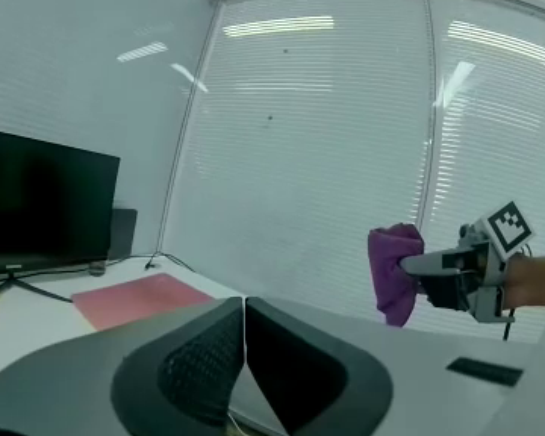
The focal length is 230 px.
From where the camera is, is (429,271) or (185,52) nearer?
(429,271)

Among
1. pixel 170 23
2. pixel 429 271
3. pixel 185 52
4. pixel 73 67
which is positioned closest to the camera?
pixel 429 271

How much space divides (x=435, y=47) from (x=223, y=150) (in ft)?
3.552

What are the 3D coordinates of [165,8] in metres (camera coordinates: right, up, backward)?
(-0.491, 0.999, -0.746)

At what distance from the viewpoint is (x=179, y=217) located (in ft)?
3.836

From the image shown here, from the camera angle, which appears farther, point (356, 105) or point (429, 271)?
point (356, 105)

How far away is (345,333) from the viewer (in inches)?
3.08

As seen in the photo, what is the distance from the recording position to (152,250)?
114.9 centimetres

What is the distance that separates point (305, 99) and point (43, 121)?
102.8 cm

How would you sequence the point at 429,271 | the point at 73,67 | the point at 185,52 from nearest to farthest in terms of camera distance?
the point at 429,271 < the point at 73,67 < the point at 185,52

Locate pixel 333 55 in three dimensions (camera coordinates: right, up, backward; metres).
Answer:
(0.296, 0.720, -0.868)

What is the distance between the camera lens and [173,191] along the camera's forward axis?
1.167 m

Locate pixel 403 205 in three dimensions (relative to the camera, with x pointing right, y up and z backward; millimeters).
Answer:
(497, 39, -822)

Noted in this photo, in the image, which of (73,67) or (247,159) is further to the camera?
(247,159)

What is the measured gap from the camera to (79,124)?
619 mm

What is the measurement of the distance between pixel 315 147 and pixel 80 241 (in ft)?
3.067

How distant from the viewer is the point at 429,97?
757 mm

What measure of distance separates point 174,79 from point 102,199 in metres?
0.741

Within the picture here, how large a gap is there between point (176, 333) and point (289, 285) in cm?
94.5

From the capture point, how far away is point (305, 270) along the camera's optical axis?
0.954 metres

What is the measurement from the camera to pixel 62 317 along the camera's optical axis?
467 mm

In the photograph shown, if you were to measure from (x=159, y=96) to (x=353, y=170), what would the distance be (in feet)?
3.110

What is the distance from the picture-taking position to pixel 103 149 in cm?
74.6
